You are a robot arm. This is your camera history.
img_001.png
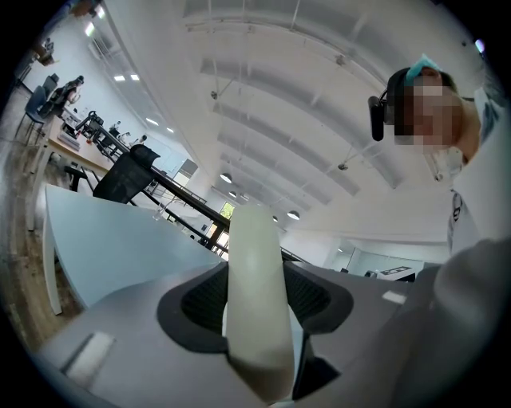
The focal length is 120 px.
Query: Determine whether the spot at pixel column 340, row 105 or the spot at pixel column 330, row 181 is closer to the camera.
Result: spot at pixel column 340, row 105
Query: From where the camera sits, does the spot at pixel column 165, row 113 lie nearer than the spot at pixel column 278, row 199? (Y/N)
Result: Y
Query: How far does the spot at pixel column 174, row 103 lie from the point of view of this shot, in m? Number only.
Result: 2.23
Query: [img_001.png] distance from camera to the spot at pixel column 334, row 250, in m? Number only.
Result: 3.52
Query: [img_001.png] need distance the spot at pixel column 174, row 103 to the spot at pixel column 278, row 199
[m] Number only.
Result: 5.60
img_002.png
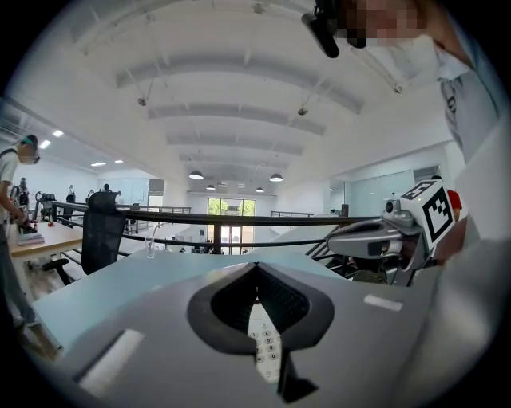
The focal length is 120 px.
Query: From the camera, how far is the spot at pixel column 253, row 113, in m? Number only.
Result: 2.92
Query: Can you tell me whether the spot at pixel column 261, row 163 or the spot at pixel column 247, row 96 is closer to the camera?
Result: spot at pixel column 247, row 96
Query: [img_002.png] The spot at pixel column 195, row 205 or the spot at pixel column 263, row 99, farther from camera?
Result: spot at pixel column 195, row 205
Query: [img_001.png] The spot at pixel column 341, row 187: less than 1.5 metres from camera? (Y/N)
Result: N
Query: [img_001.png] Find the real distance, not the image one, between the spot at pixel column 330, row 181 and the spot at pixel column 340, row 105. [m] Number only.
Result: 2.45
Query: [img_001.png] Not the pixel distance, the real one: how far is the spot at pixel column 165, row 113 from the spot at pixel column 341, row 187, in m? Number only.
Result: 5.58
